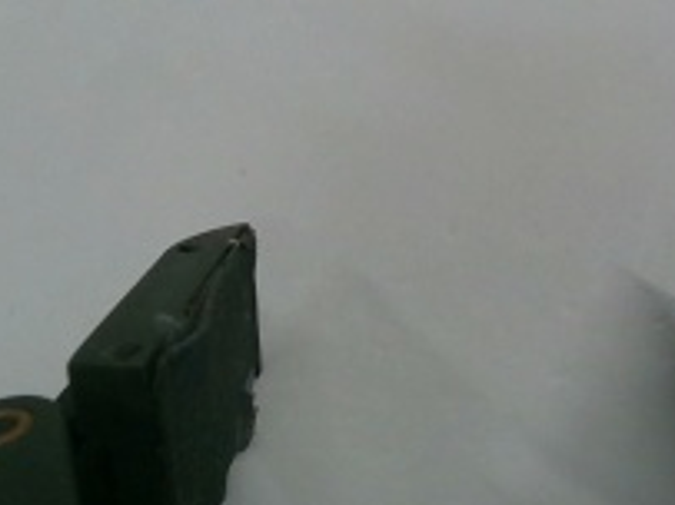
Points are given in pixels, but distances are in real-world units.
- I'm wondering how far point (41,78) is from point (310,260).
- 6.9 centimetres
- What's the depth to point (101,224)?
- 13.6 centimetres
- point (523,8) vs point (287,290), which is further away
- Point (523,8)
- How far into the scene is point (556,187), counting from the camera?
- 13.2 centimetres
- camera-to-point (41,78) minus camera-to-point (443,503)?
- 3.7 centimetres
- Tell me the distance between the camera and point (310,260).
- 12.9 centimetres
